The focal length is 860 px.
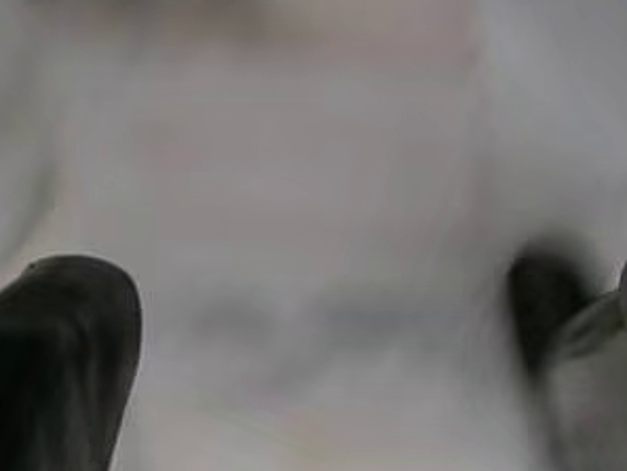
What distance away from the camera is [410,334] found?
624mm

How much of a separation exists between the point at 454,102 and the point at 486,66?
3.2 cm

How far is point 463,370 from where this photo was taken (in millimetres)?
624

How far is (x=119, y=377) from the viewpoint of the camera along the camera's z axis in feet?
0.317

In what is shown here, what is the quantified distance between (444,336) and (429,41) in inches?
8.26

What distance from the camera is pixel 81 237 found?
63.9 cm

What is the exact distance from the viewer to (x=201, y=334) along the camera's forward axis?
25.12 inches

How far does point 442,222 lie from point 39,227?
0.983 ft

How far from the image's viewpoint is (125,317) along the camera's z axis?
3.91 inches

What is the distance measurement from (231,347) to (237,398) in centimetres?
4.0

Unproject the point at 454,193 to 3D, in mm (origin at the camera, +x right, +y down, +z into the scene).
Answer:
(100, -30, 604)

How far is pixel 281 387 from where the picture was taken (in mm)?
641

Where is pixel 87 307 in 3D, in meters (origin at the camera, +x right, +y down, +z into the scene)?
(-0.023, 0.007, 0.086)

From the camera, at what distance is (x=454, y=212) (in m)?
0.606

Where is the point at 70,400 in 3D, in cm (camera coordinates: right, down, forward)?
(-2.1, 1.4, 7.6)

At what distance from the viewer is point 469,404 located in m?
0.629
